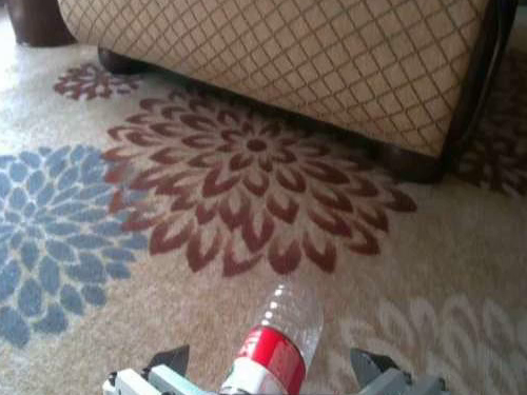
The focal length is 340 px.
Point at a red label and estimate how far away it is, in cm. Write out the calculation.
Pixel: (266, 344)
Endpoints: (268, 369), (290, 341)
Size in the image = sqrt((290 - 268)**2 + (369 - 341)**2) = 36 px
Real size ~ 3.1 cm
Depth = focal length * real size / size in the image = 340 * 3.1 / 36 = 29.3 cm
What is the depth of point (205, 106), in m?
0.753
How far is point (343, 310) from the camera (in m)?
0.418
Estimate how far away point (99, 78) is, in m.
0.838
